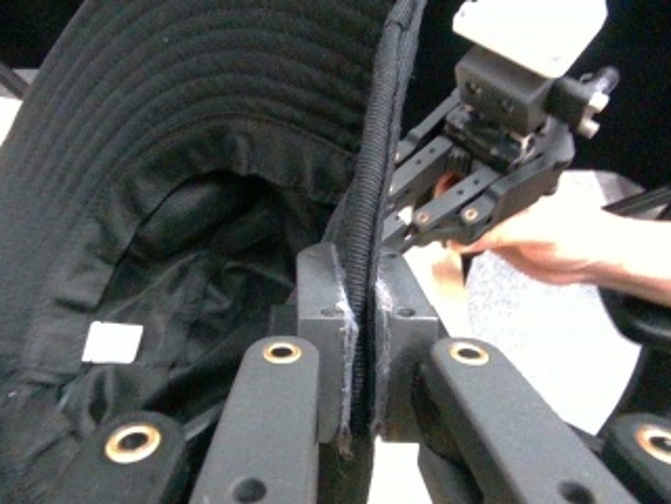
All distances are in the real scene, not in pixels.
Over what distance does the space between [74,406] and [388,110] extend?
22.8 centimetres

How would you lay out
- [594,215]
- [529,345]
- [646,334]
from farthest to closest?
[529,345]
[646,334]
[594,215]

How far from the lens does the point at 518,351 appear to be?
1.174m

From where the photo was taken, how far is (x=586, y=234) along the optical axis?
26.9cm

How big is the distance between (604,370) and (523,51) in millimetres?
1224

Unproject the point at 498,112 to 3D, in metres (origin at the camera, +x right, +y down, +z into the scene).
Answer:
(0.077, -0.066, 0.221)

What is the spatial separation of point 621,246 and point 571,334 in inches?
43.13

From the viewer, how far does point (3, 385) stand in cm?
21.7

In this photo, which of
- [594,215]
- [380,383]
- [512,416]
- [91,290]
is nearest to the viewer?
[512,416]

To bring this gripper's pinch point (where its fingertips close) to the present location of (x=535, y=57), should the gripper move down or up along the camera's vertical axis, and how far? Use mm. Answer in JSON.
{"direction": "up", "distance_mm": 89}

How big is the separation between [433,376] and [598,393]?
1280 mm

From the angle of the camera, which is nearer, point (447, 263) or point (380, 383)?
point (380, 383)

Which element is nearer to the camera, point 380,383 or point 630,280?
point 380,383

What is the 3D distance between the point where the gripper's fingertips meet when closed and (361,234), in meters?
0.028

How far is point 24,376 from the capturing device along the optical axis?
223 mm

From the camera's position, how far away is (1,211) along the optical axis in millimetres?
218

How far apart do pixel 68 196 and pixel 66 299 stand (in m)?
0.056

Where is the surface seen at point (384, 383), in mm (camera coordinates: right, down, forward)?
(9, 23, 81)

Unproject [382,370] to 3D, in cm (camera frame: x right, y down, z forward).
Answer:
(0.8, 2.1, 8.1)

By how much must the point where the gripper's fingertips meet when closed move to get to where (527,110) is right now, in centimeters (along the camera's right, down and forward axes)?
(8.1, -6.9, 9.0)

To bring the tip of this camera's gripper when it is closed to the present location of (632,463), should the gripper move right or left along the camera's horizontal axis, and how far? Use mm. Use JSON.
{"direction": "right", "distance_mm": 32}

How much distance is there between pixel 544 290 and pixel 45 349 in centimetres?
133.6

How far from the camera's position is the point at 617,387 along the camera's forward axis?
1.167 meters

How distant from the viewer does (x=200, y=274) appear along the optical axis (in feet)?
0.860

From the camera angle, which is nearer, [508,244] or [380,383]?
[380,383]

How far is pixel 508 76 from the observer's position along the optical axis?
0.207m

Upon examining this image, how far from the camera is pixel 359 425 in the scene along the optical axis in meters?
0.086
